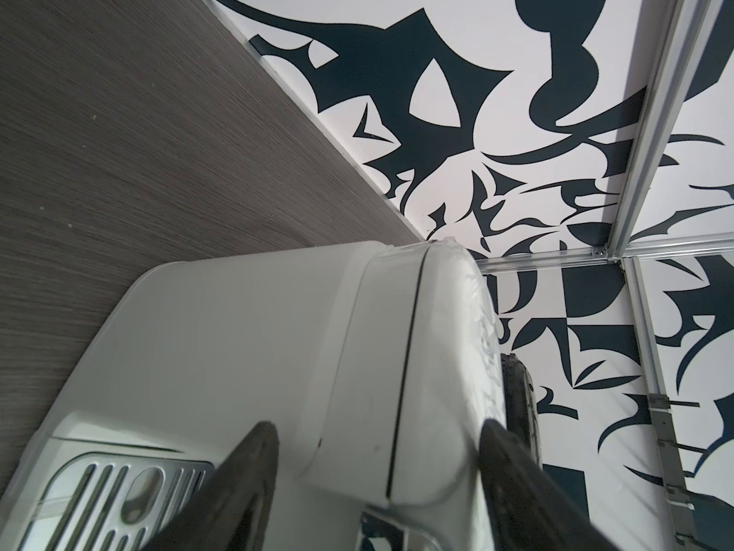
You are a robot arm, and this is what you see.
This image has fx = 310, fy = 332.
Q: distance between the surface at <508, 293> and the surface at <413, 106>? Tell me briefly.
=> Roughly 0.646 metres in a straight line.
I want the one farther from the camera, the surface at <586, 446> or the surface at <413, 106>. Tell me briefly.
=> I'd go with the surface at <586, 446>.
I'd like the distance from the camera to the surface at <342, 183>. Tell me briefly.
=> It's roughly 0.466 metres from the lens.
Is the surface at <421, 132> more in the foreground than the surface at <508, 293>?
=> Yes.
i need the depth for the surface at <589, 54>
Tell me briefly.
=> 0.342 metres.
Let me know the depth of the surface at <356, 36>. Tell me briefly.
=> The surface at <356, 36> sits about 0.341 metres away.
